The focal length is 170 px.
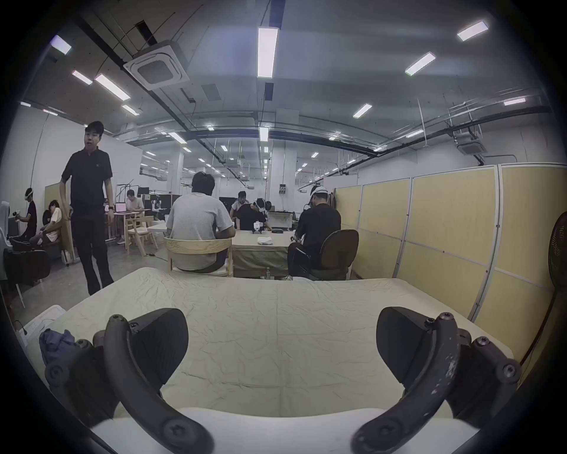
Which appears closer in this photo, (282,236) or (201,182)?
(201,182)

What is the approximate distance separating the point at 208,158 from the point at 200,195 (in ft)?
24.73

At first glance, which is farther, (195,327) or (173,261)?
(173,261)

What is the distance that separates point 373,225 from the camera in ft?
6.61

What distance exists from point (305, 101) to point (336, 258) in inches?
257.88

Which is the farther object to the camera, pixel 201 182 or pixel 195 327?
pixel 201 182

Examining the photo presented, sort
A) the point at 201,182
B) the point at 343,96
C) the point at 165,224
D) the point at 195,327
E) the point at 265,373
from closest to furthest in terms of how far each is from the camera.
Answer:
the point at 265,373, the point at 195,327, the point at 201,182, the point at 165,224, the point at 343,96

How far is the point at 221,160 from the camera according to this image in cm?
739.5

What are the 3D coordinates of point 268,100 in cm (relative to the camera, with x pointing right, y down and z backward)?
(-59.5, -504.4, -544.4)

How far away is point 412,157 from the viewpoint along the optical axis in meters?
5.78

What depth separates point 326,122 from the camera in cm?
662.0

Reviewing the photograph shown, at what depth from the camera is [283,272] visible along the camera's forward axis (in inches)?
80.00

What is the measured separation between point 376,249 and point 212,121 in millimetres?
7120

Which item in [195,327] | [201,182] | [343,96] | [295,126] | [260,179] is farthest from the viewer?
[260,179]

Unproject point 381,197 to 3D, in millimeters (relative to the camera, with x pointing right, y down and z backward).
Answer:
(1247, -380, -1882)

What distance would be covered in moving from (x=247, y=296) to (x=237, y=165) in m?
7.55

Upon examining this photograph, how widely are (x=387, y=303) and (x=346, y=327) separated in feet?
1.16

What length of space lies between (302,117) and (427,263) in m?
7.51

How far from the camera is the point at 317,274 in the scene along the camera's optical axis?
5.002 feet

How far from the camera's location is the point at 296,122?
6125 mm

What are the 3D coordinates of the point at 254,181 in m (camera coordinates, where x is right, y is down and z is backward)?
(-1.355, -2.134, -7.548)

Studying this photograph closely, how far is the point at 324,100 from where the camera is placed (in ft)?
16.75

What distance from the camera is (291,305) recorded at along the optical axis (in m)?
0.78
